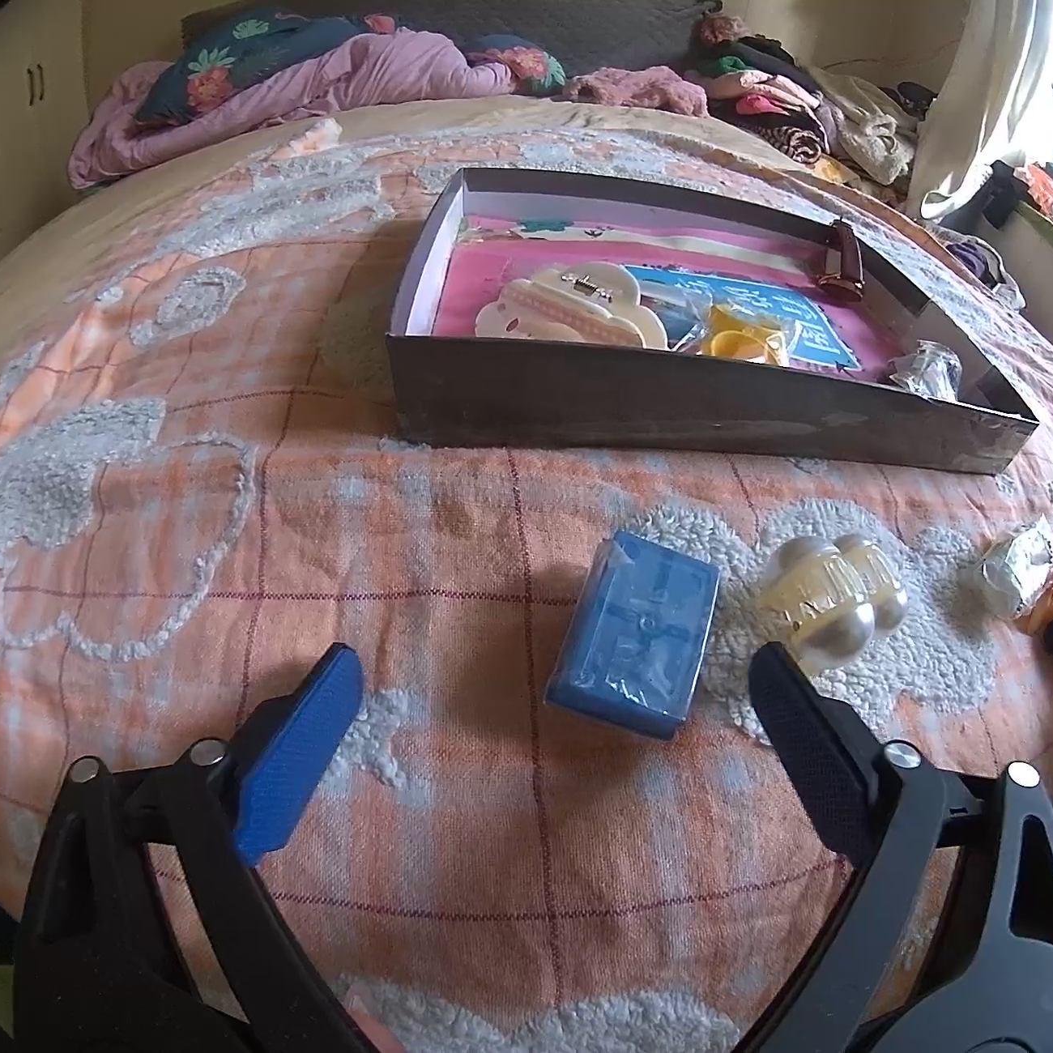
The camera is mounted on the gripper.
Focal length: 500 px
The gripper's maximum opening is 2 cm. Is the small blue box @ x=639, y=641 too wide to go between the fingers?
yes

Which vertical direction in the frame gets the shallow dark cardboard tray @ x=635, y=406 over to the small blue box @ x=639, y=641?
down

